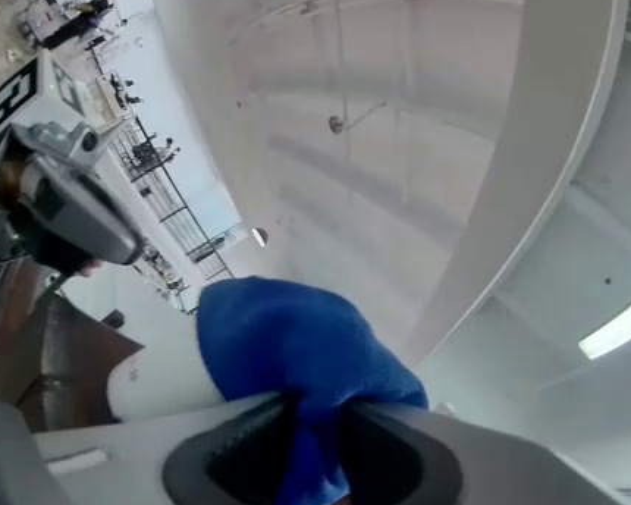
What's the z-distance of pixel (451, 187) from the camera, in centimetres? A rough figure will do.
215 centimetres from the camera.

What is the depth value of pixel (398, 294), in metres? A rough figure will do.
About 3.73 metres.

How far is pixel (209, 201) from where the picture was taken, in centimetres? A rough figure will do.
Roughly 614 centimetres.

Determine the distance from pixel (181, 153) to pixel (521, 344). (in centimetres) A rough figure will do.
I get 778 centimetres.

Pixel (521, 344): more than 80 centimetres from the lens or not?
yes

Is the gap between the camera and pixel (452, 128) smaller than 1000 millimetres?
no

